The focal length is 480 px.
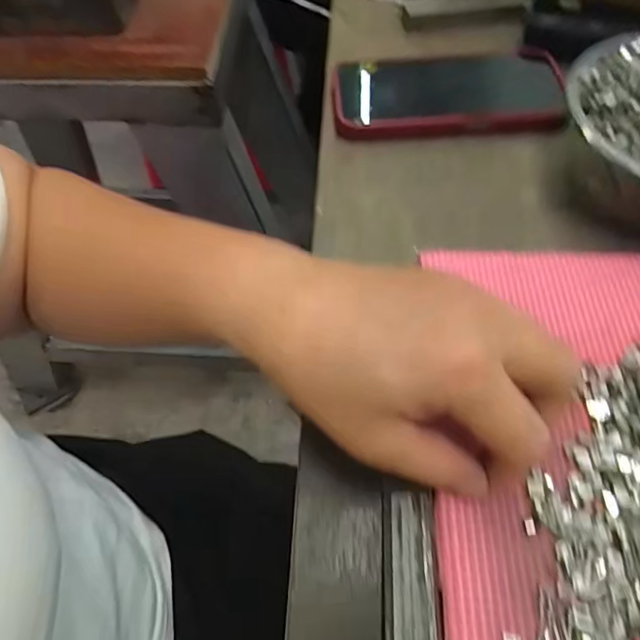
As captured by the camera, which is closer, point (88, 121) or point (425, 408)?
point (425, 408)

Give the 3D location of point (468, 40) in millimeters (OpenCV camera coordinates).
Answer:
(123, -231, 400)

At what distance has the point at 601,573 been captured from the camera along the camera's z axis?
189 millimetres

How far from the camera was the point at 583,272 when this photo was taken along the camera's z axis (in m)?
0.275

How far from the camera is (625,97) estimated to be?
0.270 m

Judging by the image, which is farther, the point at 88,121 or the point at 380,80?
the point at 88,121

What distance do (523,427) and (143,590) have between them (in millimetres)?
252

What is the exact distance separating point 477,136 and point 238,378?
77.7 centimetres

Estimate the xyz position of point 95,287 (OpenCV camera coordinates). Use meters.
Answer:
(-0.116, -0.017, 0.250)

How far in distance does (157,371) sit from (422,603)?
3.003ft

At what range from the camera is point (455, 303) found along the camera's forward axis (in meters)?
0.175

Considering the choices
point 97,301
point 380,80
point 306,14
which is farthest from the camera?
point 306,14

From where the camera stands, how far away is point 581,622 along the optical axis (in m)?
0.180

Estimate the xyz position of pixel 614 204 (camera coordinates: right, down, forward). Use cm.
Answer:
(17.7, -6.9, 29.0)

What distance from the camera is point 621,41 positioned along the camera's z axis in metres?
0.292

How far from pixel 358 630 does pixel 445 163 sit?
32.2cm

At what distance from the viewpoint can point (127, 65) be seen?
477 millimetres

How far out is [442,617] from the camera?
189 millimetres

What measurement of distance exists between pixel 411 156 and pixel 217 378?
781mm

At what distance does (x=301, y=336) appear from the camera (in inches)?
6.91

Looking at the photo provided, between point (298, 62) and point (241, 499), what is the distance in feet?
3.033

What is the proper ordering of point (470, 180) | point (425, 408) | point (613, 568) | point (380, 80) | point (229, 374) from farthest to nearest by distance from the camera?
point (229, 374)
point (380, 80)
point (470, 180)
point (613, 568)
point (425, 408)
